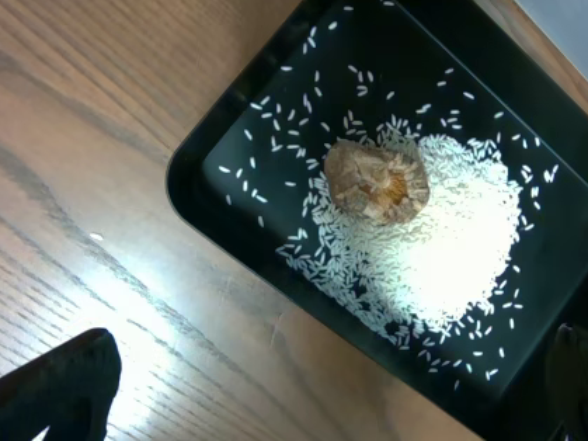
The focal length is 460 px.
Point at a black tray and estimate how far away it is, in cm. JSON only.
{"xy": [407, 38], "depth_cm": 28.2}
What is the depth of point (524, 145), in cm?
30.3
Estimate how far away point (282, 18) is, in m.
0.27
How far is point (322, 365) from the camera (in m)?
0.28
